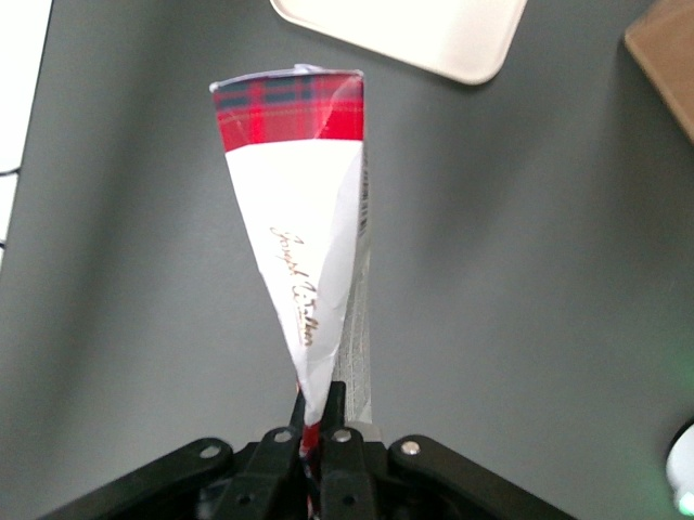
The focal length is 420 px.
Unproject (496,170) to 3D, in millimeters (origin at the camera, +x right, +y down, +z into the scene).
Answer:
(171, -112, 493)

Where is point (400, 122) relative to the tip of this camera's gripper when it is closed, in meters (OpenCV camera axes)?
(0.070, -0.216, 0.318)

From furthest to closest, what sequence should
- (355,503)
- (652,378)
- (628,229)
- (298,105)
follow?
(652,378) → (628,229) → (298,105) → (355,503)

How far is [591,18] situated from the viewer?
1.471ft

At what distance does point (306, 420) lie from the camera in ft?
0.42

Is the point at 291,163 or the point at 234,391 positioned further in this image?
the point at 234,391

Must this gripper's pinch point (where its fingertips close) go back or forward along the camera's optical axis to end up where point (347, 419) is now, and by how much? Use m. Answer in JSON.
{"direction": "back", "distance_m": 0.020}

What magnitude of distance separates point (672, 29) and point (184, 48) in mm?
488

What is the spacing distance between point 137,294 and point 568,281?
55.1cm

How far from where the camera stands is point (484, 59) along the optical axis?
18.10 inches

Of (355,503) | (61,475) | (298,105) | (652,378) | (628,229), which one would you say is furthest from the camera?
(61,475)

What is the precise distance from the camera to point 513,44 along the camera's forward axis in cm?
45.7

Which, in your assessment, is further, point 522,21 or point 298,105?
point 522,21

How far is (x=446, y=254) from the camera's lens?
520 millimetres

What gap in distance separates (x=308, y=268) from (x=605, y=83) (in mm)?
499

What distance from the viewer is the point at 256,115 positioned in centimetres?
11.8

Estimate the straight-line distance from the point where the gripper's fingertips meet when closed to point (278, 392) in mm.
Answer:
439

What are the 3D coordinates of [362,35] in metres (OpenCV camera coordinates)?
(0.013, -0.251, 0.456)

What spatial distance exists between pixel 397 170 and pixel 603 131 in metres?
0.24

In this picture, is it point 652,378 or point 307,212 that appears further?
point 652,378

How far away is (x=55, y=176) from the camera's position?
50.3cm

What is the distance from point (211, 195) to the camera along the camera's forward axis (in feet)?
1.66

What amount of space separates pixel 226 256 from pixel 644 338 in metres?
0.55

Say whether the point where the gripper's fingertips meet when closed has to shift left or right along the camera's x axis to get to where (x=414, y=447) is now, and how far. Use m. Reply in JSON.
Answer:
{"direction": "right", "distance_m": 0.029}

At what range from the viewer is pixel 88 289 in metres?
0.54

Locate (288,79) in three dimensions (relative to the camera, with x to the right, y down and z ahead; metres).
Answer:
(-0.017, -0.052, 0.116)

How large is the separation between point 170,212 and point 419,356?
0.36m
